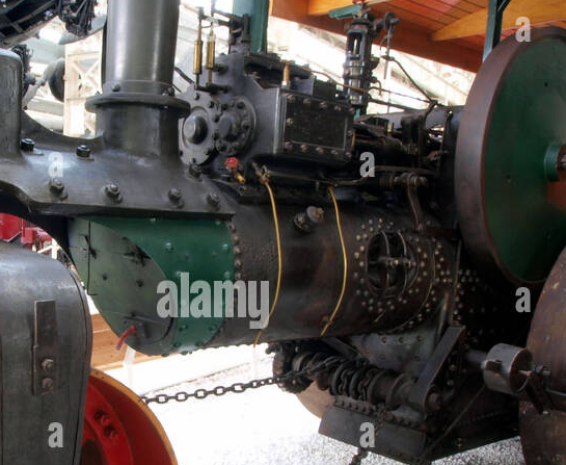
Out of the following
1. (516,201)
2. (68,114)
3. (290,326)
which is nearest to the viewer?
(290,326)

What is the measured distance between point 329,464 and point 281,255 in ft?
5.52

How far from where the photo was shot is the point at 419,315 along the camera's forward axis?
3.18 meters

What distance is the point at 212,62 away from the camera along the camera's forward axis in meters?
2.67

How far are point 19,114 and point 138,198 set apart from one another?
41cm

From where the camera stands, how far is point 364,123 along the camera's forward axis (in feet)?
9.98

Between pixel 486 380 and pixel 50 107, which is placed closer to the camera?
pixel 486 380

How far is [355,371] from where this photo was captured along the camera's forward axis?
332 cm

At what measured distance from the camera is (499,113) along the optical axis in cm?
315

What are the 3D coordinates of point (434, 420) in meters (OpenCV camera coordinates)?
(0.61, 0.76, 3.11)

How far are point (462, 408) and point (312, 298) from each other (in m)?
0.95

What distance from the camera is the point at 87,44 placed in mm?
13764

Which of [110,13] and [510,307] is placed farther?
[510,307]

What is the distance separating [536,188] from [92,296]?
6.40 ft

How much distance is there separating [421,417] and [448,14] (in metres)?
2.28

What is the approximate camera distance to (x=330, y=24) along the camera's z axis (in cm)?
437

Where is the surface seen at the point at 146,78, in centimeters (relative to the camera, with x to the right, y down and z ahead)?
(-40, -43, 231)

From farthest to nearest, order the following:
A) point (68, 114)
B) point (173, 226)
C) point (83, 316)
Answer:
point (68, 114) → point (173, 226) → point (83, 316)

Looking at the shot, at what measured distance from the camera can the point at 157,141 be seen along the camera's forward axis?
2.31 meters

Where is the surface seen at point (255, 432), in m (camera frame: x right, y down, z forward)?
(-0.15, 1.11, 4.25)

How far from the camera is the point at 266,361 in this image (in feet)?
21.1

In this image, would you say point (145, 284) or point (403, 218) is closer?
point (145, 284)

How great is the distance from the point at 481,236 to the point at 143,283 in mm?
1457
